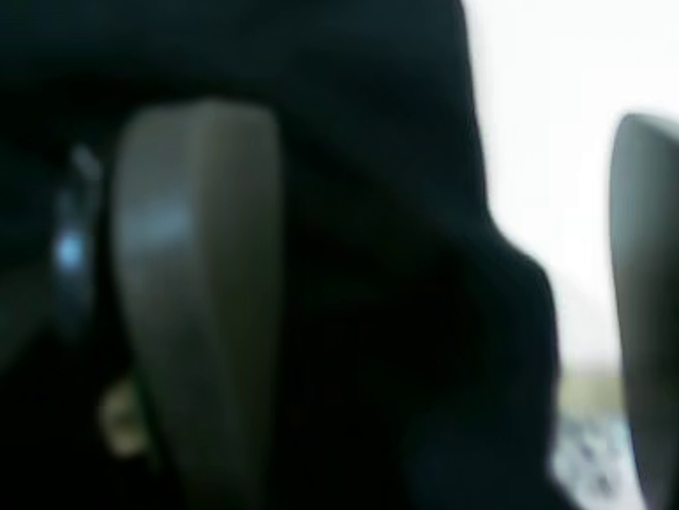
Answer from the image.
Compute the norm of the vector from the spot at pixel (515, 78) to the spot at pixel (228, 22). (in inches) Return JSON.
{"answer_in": 1.6}

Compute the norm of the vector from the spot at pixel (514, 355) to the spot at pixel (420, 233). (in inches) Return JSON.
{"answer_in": 0.8}

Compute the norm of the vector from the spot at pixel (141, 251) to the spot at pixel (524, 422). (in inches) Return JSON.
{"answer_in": 2.3}

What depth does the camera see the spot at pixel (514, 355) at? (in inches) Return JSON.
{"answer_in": 4.6}

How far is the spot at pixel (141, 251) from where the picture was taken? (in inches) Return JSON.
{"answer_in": 3.3}

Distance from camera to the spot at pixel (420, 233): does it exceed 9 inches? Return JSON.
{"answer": false}

